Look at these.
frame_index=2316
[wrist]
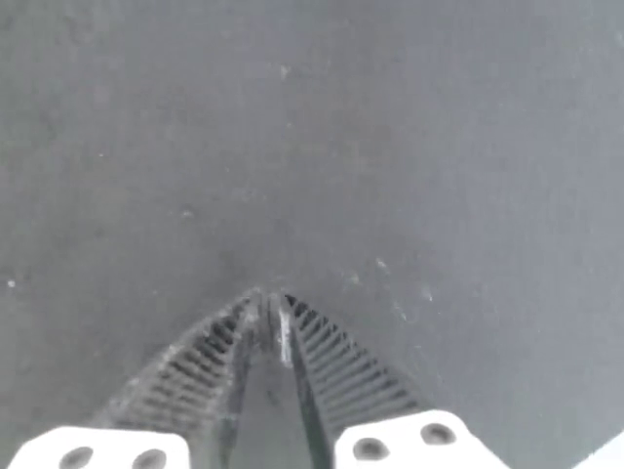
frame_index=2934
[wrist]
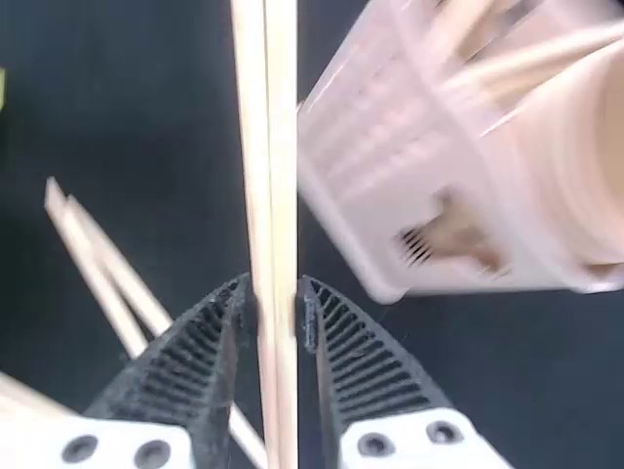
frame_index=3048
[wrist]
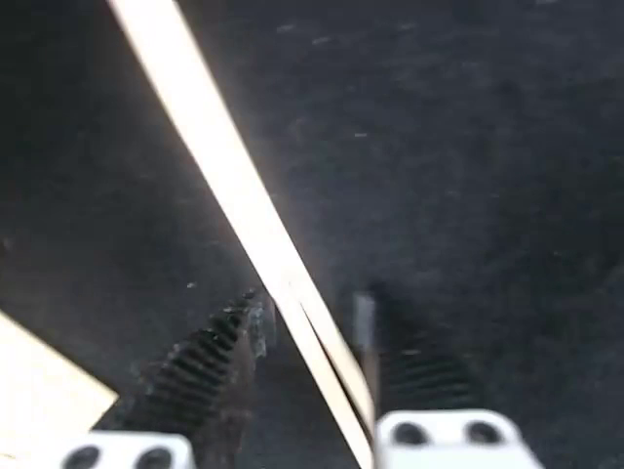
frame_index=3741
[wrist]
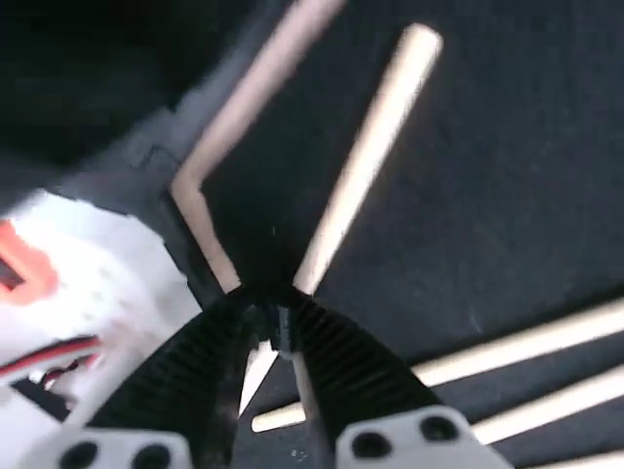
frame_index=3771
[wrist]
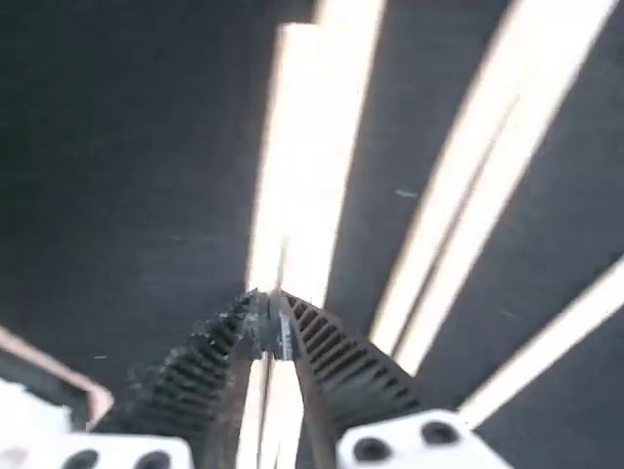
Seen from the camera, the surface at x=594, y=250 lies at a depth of 13.2 cm.
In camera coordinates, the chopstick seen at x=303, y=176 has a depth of 11.3 cm.
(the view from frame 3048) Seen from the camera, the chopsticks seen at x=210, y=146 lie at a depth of 10.2 cm.
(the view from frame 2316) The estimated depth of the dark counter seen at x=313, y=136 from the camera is 14.2 cm.
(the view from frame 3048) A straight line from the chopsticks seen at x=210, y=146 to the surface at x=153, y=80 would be 1.8 cm long.
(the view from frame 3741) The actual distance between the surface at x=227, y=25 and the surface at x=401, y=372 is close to 7.8 cm.
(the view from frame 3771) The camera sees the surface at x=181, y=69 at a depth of 10.3 cm.
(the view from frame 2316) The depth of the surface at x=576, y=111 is 19.1 cm.
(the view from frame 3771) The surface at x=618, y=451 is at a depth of 17.8 cm.
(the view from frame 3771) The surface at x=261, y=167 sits 11.5 cm from the camera.
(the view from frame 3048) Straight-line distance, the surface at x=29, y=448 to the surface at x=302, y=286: 11.1 cm.
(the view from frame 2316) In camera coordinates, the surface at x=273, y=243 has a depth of 14.0 cm.
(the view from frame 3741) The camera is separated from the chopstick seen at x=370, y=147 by 9.6 cm.
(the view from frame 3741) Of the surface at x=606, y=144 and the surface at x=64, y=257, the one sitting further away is the surface at x=64, y=257.
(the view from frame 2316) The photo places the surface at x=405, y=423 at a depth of 7.9 cm.
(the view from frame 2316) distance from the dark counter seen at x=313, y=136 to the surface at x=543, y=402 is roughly 15.0 cm
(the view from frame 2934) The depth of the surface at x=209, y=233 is 27.3 cm.
